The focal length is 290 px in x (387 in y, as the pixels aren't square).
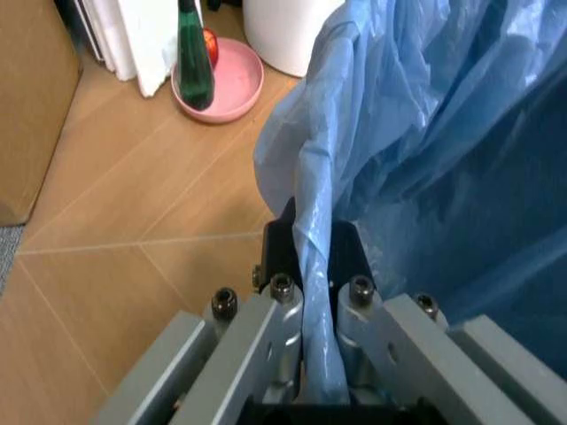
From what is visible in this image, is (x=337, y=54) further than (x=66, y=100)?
No

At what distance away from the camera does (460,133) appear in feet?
0.586

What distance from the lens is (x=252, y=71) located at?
692 millimetres

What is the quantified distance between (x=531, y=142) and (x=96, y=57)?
2.698 ft

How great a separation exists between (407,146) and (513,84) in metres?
0.059

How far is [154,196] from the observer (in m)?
0.549

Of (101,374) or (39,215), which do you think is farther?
(39,215)

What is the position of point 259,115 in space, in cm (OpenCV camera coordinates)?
(-5.3, -16.8, 65.8)

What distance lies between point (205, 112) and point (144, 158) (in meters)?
0.151

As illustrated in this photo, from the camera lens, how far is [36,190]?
52.0 cm

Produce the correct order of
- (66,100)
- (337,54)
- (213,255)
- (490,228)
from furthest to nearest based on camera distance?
(66,100)
(213,255)
(490,228)
(337,54)

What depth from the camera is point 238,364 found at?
67 millimetres

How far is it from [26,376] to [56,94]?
40.3 cm

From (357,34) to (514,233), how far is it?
171mm

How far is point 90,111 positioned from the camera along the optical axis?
0.623 metres

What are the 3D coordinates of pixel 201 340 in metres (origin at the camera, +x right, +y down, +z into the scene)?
(-0.024, 0.028, 0.084)

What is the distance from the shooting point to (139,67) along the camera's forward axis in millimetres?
592

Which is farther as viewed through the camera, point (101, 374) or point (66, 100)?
point (66, 100)

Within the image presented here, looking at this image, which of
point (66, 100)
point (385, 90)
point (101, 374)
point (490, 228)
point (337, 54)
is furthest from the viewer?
point (66, 100)

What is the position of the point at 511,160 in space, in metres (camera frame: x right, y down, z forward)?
(0.152, -0.026, 0.189)

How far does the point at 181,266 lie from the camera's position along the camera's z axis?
49.5 centimetres

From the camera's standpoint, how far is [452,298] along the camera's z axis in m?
0.233

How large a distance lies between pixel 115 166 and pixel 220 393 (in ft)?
1.995
